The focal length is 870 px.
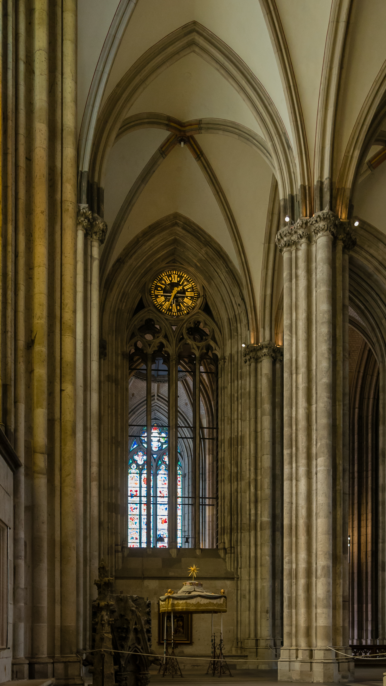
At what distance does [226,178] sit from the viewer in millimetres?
21859

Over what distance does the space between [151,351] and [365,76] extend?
1030 cm

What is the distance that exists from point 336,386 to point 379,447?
12.3 meters

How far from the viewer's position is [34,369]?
29.3 feet

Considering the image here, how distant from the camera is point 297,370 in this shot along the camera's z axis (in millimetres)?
16094

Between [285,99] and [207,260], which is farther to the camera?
[207,260]

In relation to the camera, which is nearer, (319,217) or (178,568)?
(319,217)

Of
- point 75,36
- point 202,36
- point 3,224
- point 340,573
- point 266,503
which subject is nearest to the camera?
point 3,224

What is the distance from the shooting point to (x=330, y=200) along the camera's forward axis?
16609mm

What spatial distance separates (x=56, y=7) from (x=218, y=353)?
1463 centimetres

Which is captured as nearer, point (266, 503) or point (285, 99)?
point (285, 99)

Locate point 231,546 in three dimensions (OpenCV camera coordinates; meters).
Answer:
(0.99, 5.25, 22.28)

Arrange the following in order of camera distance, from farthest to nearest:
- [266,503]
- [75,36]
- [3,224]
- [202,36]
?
[266,503]
[202,36]
[75,36]
[3,224]

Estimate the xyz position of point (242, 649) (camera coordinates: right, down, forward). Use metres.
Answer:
(1.21, 7.52, 21.19)

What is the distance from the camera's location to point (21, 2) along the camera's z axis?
946 centimetres

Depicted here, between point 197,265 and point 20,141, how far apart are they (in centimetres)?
1530

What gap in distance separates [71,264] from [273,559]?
13265mm

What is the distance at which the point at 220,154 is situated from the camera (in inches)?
838

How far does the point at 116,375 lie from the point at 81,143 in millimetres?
8067

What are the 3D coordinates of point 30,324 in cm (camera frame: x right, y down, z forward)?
(-170, -20, 907)

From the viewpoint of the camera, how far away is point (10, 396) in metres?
8.24

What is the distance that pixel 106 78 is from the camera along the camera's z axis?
52.4 feet

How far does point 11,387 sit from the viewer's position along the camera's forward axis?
27.1 ft
